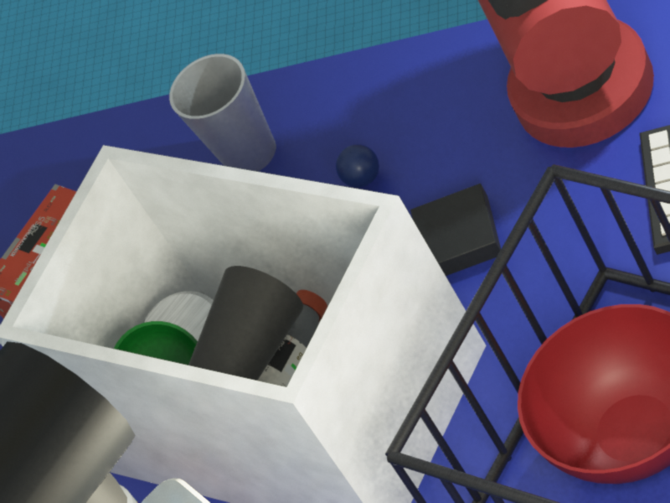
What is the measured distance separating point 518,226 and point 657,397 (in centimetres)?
18.8

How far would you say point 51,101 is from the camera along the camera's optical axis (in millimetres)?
4036

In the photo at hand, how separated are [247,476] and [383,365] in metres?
0.165

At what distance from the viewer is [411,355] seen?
221.2 centimetres

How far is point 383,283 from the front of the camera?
2156mm

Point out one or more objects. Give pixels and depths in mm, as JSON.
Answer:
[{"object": "cup", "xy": [245, 323], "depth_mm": 2224}, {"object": "bowl", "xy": [602, 395], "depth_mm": 2233}]

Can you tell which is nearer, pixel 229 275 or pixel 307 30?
pixel 229 275

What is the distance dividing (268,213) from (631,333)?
0.319m

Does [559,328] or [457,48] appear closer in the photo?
[559,328]

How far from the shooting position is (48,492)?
1.479 meters

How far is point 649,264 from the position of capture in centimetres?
230.3

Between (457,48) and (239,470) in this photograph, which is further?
(457,48)

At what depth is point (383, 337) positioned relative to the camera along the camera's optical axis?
7.117 ft

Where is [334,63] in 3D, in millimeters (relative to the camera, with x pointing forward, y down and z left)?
(2583, -181, 0)

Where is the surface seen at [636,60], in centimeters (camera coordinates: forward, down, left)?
(239.6, -17.0, -26.9)

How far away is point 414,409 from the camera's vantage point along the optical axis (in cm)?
210.2

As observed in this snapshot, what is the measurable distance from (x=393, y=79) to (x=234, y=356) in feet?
1.425

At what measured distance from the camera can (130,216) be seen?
234.1 cm
